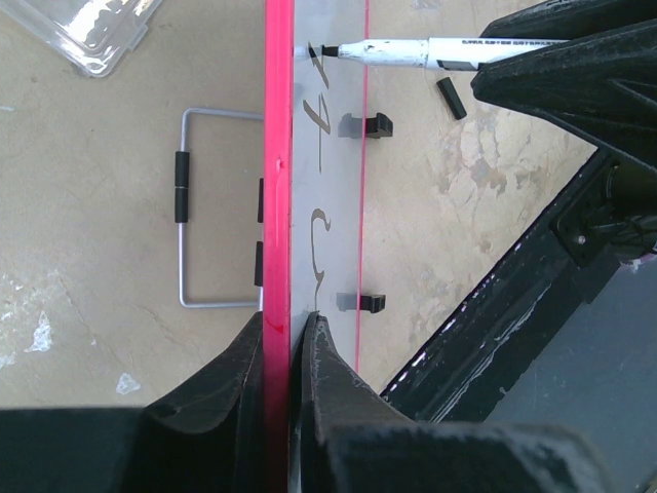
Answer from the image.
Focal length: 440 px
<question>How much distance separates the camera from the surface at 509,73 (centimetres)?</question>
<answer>13.9 centimetres</answer>
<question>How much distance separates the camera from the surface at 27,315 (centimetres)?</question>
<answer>30.0 centimetres</answer>
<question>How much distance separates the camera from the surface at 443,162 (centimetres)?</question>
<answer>42.5 centimetres</answer>
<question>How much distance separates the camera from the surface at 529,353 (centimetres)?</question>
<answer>48.2 centimetres</answer>
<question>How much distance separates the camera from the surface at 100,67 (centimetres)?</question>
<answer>30.5 centimetres</answer>
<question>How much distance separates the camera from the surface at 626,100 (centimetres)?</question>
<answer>14.2 centimetres</answer>
